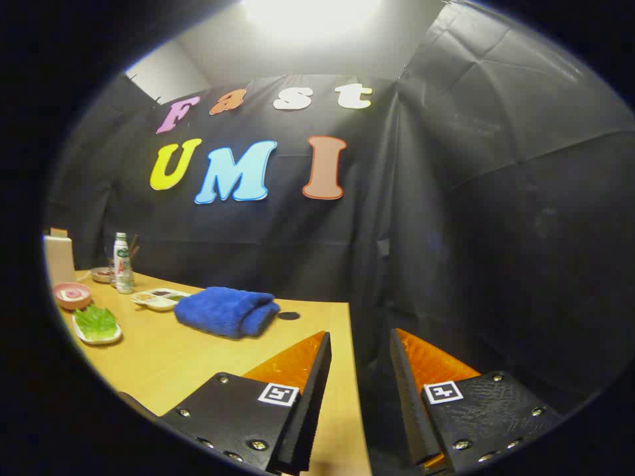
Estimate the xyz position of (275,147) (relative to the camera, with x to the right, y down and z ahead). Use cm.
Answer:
(-16.4, -36.4, 70.3)

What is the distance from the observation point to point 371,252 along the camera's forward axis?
65.3cm

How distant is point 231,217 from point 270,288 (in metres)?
0.308

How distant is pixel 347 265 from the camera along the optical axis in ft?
2.203

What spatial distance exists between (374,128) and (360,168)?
174 mm

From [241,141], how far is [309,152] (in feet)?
0.952

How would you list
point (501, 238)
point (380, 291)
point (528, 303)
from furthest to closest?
point (380, 291)
point (501, 238)
point (528, 303)

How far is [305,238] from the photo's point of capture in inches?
27.25

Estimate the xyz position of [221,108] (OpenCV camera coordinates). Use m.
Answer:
(-0.494, -0.688, 0.762)

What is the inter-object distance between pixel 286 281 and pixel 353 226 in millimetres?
300

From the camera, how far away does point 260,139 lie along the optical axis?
713 millimetres

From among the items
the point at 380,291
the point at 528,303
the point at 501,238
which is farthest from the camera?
the point at 380,291

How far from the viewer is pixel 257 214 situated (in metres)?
0.706

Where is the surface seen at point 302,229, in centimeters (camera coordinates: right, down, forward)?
(-4.9, -3.0, 69.2)

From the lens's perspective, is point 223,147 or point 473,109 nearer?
point 473,109

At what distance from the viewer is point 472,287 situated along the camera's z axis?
415 millimetres

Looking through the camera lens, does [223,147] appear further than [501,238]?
Yes

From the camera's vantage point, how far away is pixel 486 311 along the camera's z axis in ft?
1.224

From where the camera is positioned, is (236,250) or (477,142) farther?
(236,250)

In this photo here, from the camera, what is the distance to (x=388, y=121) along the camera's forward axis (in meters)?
0.581

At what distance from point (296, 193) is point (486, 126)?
2.147ft

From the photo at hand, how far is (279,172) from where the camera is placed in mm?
704

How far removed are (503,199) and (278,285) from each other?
0.722 metres
